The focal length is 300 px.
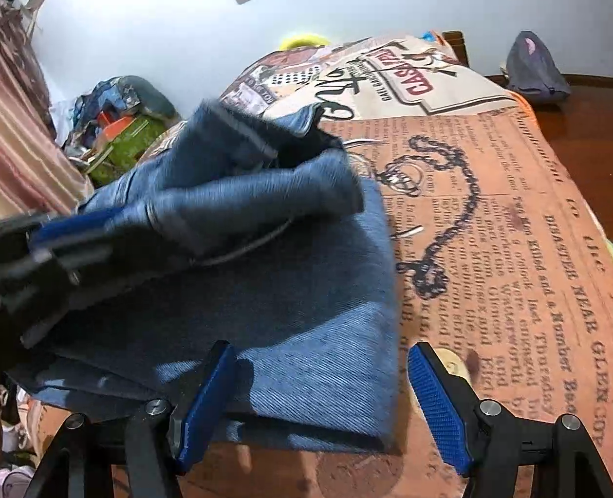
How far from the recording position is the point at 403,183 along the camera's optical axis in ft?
0.854

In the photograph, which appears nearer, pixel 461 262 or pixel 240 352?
pixel 240 352

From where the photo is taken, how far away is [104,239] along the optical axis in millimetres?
83

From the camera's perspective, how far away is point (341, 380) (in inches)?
4.07

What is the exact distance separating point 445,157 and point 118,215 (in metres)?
0.283

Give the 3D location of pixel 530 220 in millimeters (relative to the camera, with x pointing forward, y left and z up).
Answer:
(185, -173, 26)

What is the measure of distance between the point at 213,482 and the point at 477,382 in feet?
0.443

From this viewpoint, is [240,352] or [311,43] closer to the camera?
[240,352]

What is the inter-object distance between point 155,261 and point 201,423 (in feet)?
0.191

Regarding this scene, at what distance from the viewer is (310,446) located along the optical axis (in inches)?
4.09

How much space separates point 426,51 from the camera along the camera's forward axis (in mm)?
429

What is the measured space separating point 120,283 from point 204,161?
5.5 cm

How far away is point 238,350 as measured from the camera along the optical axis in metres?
0.120

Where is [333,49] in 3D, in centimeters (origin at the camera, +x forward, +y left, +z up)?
(65.0, -6.4, 51.5)

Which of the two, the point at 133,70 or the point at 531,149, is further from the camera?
the point at 133,70

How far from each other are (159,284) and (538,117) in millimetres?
1570

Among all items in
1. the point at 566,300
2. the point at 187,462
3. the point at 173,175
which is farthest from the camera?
the point at 566,300

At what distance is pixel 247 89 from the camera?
70.6cm

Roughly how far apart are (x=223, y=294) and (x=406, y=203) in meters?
0.171

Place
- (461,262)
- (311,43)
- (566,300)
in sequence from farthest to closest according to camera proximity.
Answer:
1. (311,43)
2. (461,262)
3. (566,300)

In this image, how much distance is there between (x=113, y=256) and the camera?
8.6cm

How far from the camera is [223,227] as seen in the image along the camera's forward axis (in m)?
0.102

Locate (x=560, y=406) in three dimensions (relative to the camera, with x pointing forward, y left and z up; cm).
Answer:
(9.1, -12.4, -7.4)
